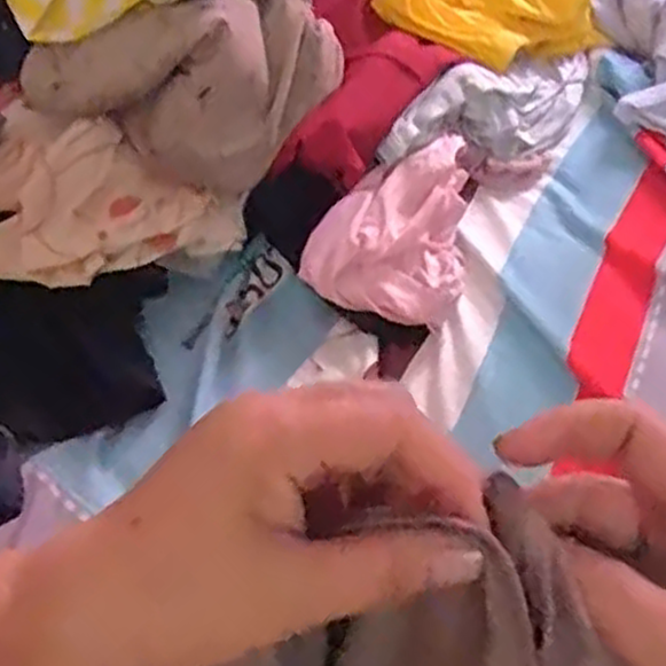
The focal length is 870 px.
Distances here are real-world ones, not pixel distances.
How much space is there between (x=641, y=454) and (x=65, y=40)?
437 millimetres

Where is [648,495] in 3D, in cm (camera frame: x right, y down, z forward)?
(8.4, 4.3, 23.6)

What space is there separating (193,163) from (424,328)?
18.1 cm

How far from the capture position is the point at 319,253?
54.7cm

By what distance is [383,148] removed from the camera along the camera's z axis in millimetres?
561

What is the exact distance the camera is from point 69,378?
576 mm

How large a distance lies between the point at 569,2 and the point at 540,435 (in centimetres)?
50.9

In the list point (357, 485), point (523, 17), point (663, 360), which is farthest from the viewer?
point (523, 17)

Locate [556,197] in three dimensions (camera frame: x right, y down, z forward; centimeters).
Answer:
(15.7, -9.5, 60.8)

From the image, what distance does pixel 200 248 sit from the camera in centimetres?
56.7

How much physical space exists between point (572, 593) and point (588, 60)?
21.73 inches

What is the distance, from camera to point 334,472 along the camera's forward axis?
0.769 feet

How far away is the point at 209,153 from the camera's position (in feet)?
1.795

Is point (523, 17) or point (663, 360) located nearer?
point (663, 360)

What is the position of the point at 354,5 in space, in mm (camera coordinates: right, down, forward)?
(16, -241, 628)

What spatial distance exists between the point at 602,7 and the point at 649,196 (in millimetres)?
197

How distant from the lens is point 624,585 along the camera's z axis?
224 mm

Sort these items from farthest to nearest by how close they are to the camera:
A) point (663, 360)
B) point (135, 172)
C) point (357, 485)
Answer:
1. point (135, 172)
2. point (663, 360)
3. point (357, 485)

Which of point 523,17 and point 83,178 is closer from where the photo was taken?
point 83,178

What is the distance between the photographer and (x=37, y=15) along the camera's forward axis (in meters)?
0.531

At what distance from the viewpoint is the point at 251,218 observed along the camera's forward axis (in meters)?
0.581

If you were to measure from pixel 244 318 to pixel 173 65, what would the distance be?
164mm
